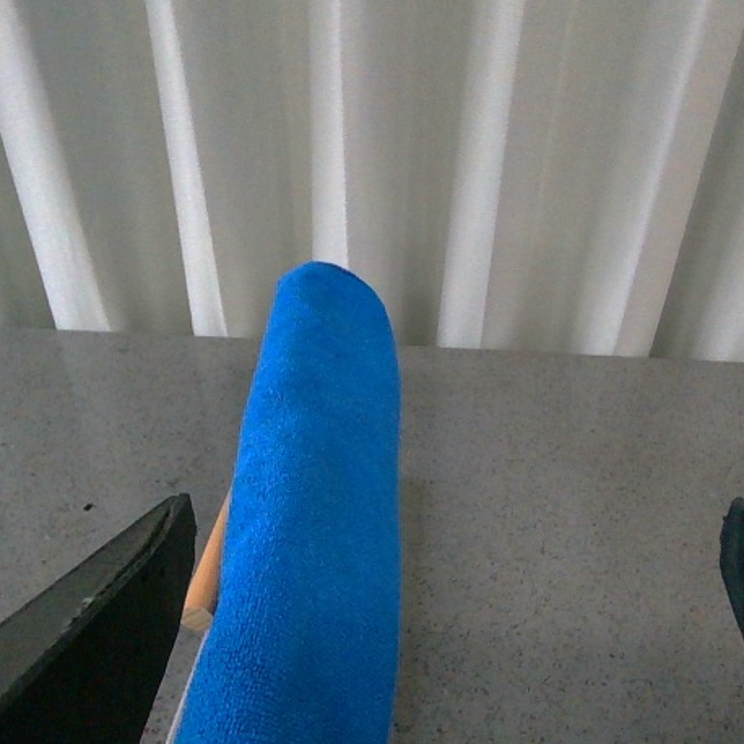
<question>What horizontal-and-vertical displacement aligns the gripper with the towel near [314, 523]? Roughly is fine.</question>
<answer>Left: 43 millimeters / down: 123 millimeters</answer>
<question>What depth does the camera see the towel near [314, 523] at? Roughly is fine.</question>
<answer>282 millimeters</answer>
